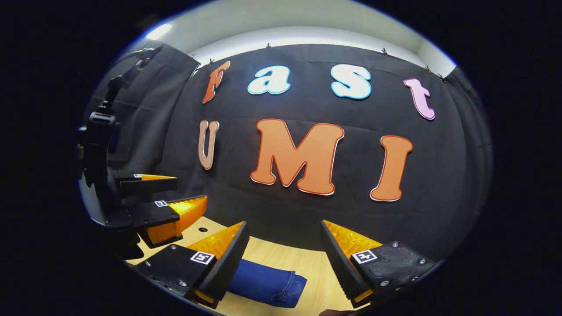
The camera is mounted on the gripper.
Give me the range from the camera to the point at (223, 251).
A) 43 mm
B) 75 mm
B) 75 mm
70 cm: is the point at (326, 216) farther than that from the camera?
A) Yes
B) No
B) No
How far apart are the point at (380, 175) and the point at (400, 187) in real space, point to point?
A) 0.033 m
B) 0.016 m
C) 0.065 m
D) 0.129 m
D) 0.129 m
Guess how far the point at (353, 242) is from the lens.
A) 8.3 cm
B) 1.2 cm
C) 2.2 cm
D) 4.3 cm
A) 8.3 cm
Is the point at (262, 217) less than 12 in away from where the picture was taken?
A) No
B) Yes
A) No
